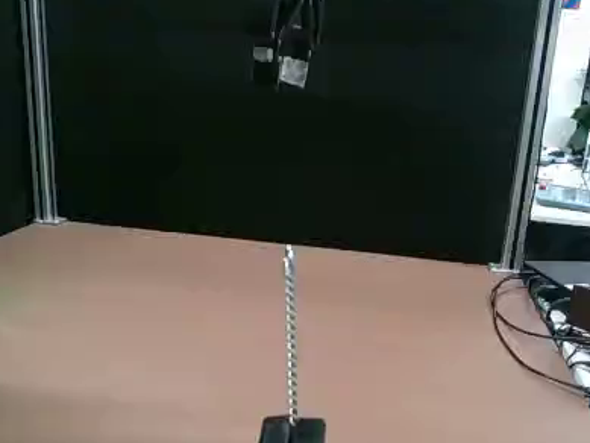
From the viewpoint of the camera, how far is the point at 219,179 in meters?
1.466

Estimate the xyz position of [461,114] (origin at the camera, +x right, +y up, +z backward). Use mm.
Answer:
(377, 241, -1312)

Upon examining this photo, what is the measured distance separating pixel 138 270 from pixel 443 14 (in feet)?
2.782

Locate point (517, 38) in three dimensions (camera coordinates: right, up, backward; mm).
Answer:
(481, 394, -1247)

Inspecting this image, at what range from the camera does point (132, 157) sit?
1493 mm

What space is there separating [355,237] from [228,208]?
32.5 cm

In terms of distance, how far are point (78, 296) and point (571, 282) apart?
926 mm

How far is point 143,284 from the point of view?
3.789 feet

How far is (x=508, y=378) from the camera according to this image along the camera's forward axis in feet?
2.819

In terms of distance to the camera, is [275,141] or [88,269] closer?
[88,269]

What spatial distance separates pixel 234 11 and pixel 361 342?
821mm

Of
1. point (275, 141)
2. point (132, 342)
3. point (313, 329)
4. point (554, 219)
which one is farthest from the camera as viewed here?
point (554, 219)

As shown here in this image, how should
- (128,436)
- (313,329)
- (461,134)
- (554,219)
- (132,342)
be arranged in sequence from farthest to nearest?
(554,219)
(461,134)
(313,329)
(132,342)
(128,436)

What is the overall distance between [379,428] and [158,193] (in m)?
0.962

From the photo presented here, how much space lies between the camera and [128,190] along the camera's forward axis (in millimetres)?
1519

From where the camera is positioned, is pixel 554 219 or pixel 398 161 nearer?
pixel 398 161

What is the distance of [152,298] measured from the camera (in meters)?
1.097

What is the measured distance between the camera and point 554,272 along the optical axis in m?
1.198

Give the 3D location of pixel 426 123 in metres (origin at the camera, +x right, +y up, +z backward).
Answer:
(0.303, 0.223, -1.334)

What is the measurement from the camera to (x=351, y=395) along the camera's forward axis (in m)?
0.794

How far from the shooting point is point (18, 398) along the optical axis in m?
0.756

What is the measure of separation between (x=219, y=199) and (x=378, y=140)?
42.0cm

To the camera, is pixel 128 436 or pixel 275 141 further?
pixel 275 141
